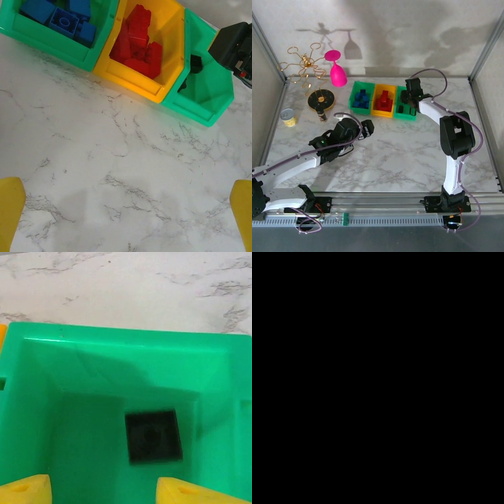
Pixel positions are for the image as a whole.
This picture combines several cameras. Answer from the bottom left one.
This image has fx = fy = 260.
width of the black lego at x=153, y=436? [cm] No need to be exact. Answer in JSON. -> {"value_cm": 3}
Along the viewing direction, how far away is the black lego at x=153, y=436? [cm] No need to be exact. Answer in JSON. -> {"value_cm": 17}
